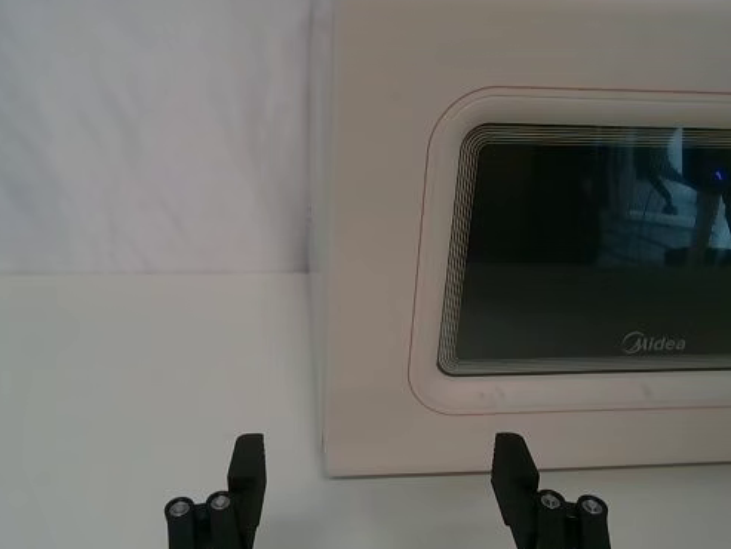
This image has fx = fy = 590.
Query: I want to know how far the surface at (398, 318) is from the camera.
Result: 10.6 inches
Query: I want to know how far the surface at (509, 350) is from the camera.
Result: 11.4 inches
Query: I want to know how far the surface at (395, 306) is from the camera.
Result: 10.5 inches
Query: I want to know how far the surface at (580, 165) is from the camera.
Result: 10.0 inches
Query: I want to know how far the surface at (516, 475) is from the camera.
Result: 6.5 inches
